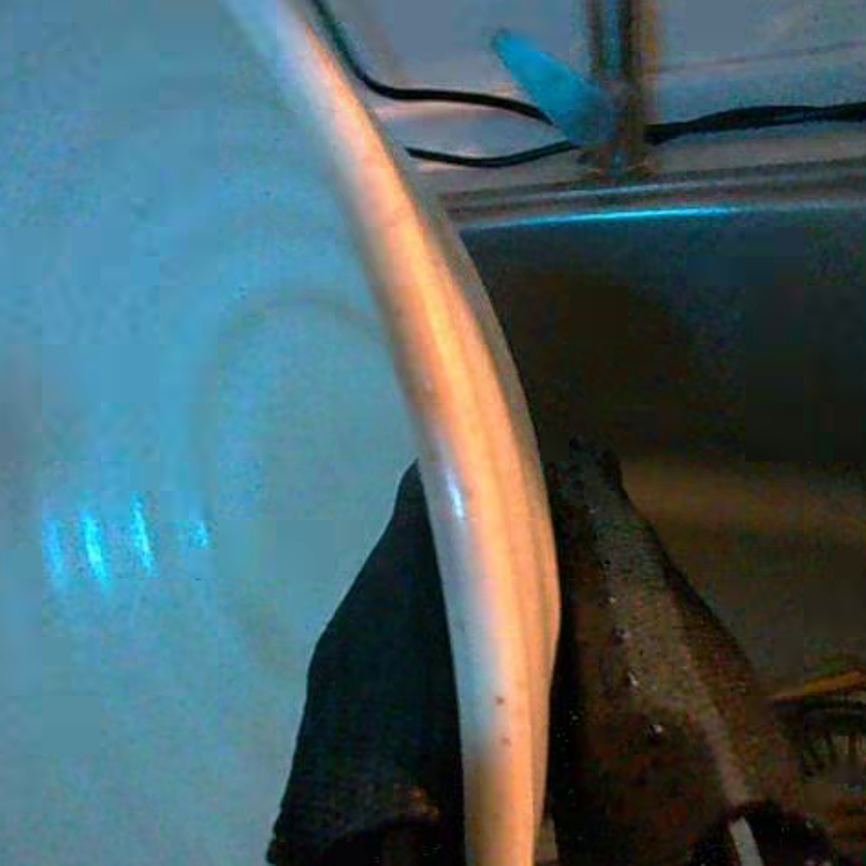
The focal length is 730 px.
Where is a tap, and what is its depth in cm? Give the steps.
Pixel: (595, 110)
Opposite edges: (521, 85), (644, 83)
Apparent size = √((644 - 521)² + (85 - 83)²) = 123 px
True size ≈ 6.4 cm
Depth = focal length × true size / apparent size = 730 × 6.4 / 123 = 38.0 cm
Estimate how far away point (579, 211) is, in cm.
38.0
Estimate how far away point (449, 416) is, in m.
0.052
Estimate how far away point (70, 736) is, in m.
0.144
